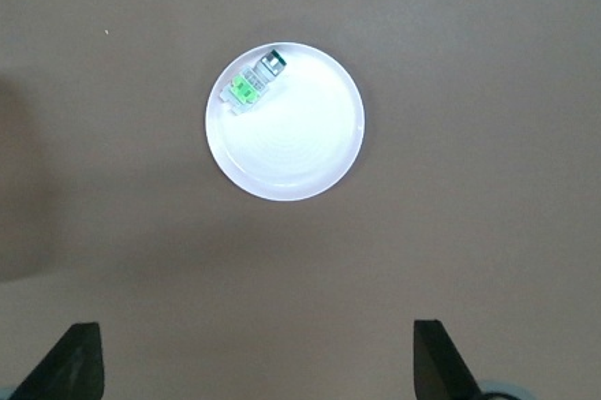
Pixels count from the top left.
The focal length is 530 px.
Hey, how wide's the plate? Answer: 186 mm
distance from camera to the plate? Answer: 631 mm
